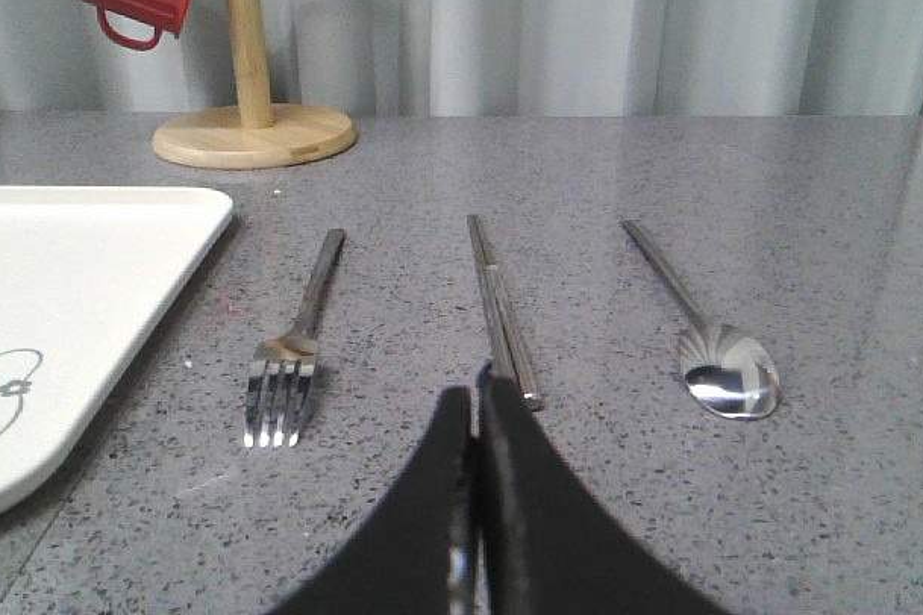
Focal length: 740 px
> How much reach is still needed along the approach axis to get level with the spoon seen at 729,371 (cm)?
16.0
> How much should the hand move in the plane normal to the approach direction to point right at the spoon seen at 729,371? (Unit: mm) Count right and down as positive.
99, 84
